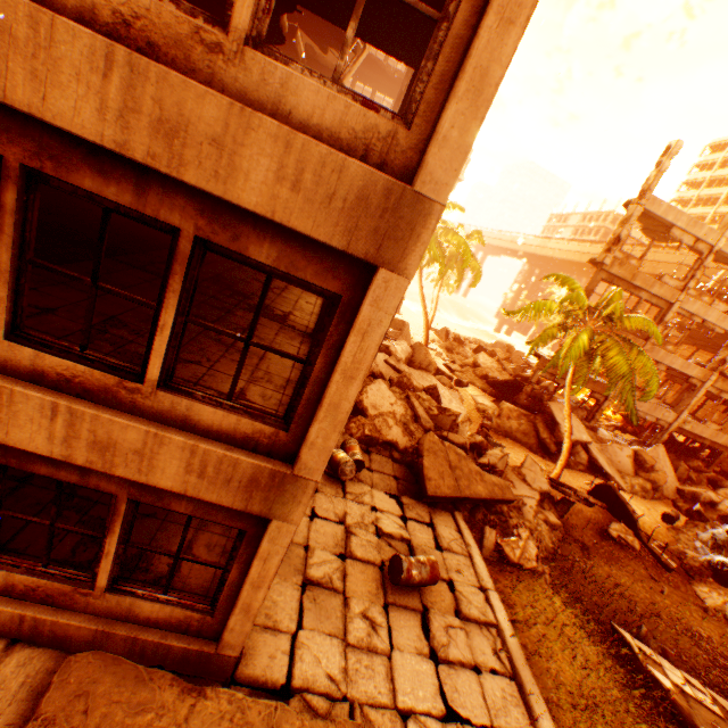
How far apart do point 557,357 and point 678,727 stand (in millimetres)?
10693

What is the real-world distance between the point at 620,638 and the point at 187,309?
12992 mm

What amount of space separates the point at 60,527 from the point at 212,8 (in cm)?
1027

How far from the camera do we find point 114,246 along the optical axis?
28.6ft

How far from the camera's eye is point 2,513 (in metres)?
4.16

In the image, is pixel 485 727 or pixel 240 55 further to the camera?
pixel 485 727

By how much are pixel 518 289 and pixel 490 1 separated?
8353cm

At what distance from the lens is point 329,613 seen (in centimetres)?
635

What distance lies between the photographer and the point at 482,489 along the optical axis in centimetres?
1125

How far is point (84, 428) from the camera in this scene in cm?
360

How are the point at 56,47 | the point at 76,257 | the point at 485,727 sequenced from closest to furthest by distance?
the point at 56,47 → the point at 485,727 → the point at 76,257

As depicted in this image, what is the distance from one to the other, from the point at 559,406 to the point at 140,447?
2147cm

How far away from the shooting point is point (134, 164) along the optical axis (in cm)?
294

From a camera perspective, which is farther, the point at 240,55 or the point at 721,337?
the point at 721,337

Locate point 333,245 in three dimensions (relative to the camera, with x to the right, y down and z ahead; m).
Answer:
(-0.26, -1.01, 3.11)

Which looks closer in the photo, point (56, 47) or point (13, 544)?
point (56, 47)

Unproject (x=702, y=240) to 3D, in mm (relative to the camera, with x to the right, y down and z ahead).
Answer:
(17272, -6299, 18578)

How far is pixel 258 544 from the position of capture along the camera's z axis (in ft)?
14.5

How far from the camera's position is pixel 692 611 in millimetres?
11914

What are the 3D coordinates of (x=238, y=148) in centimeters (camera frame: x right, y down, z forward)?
(-97, -167, 282)

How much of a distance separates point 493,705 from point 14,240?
29.4 ft

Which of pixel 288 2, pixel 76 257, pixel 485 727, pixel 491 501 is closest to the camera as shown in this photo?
pixel 485 727

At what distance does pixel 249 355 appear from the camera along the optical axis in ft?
20.6
